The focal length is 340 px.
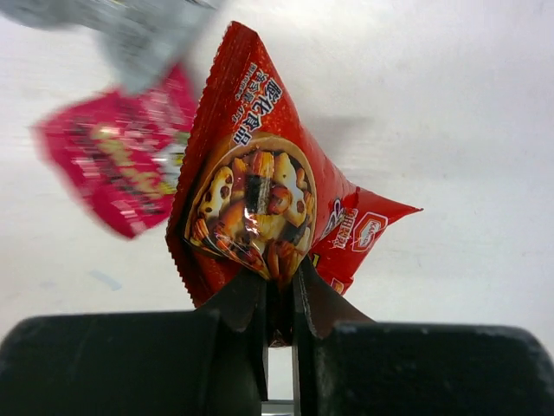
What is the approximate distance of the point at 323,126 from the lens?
0.659 ft

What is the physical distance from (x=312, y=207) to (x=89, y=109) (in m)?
0.14

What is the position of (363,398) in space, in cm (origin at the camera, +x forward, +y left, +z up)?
(2.9, -0.7, -1.6)

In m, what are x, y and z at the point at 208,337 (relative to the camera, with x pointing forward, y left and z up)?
(0.034, 0.008, -0.013)

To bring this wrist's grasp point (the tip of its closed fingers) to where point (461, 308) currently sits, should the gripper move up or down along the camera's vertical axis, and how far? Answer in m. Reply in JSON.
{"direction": "down", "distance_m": 0.059}

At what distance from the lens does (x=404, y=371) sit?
0.03 metres

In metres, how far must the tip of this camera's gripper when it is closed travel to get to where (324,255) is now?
0.02

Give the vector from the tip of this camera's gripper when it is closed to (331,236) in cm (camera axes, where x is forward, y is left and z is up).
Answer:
(0.8, -2.4, 0.7)

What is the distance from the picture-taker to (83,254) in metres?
0.24

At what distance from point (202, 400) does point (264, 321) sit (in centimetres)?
3.7

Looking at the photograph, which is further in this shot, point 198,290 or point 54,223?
point 54,223

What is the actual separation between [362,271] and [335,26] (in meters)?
0.16

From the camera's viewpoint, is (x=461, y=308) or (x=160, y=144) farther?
(x=461, y=308)

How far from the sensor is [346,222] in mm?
164

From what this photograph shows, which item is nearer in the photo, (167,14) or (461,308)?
(167,14)

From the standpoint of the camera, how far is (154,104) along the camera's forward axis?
0.595 feet

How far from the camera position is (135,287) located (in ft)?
0.83

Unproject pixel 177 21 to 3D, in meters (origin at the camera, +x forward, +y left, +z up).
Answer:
(0.167, 0.053, 0.095)

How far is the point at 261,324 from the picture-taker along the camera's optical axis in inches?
2.61

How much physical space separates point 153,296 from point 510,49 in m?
0.28

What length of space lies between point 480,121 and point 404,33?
0.07 m

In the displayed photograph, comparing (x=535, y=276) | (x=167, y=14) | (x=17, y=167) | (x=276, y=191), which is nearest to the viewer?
(x=276, y=191)

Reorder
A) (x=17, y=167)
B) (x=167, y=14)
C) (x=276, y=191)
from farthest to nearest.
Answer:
(x=17, y=167) > (x=167, y=14) > (x=276, y=191)

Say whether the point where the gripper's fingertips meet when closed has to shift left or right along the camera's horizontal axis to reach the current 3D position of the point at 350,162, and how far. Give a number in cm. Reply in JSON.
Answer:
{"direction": "right", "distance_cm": 4.2}

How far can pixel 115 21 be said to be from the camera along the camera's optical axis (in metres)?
0.16

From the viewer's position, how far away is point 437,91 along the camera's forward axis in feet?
0.63

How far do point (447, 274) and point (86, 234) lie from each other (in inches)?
10.23
